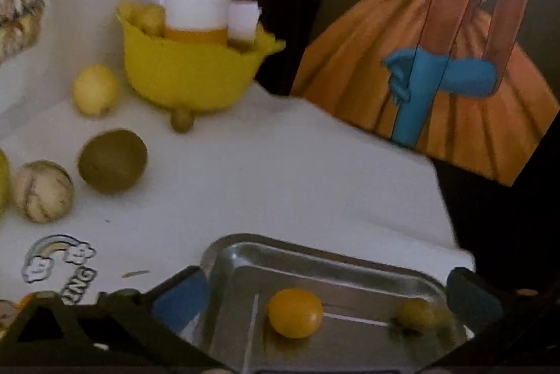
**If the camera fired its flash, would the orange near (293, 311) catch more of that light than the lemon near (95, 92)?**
yes

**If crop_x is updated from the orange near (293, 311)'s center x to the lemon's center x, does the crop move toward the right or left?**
left

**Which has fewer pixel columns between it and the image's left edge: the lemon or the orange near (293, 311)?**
the lemon

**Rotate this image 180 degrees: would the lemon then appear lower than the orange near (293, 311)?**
yes

